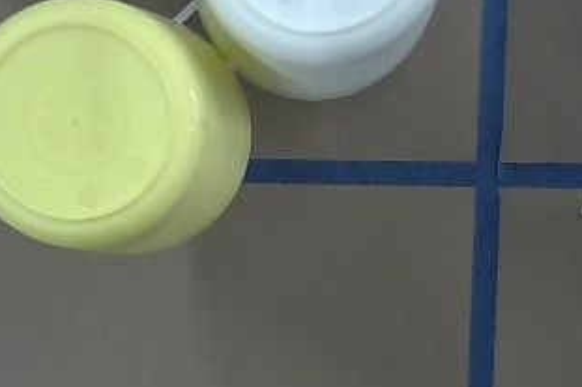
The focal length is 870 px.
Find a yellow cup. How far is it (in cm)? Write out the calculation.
Pixel: (105, 116)
Endpoints: (79, 247), (127, 5)
Size in pixels = sqrt((127 - 79)**2 + (247 - 5)**2) = 247 px
True size ~ 5.6 cm
Depth = focal length * true size / size in pixels = 870 * 5.6 / 247 = 19.7 cm
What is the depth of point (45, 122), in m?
0.195
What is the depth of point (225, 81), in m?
0.240
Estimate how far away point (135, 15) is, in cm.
19.4
